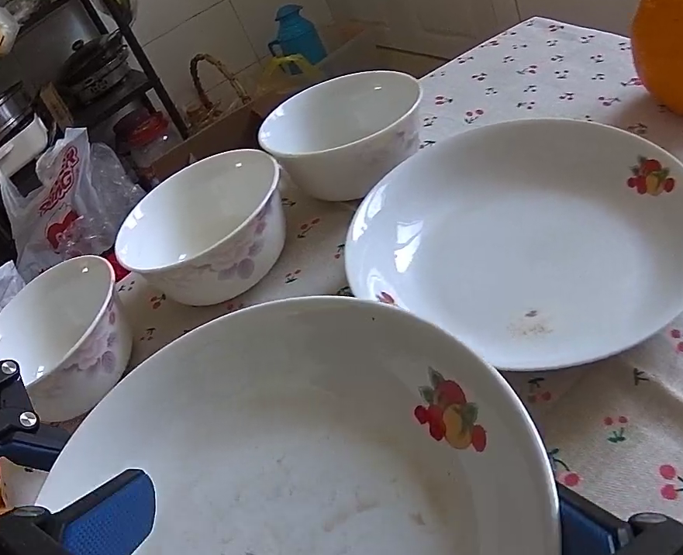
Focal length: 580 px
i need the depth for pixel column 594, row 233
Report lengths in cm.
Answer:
28.9 cm
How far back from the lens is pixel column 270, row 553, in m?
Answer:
0.152 m
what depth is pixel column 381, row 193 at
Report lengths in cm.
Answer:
31.8 cm
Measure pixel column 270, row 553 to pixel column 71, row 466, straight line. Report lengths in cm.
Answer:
7.4 cm
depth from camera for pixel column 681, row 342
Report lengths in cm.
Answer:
22.4 cm
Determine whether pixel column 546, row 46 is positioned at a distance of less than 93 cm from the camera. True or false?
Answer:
true
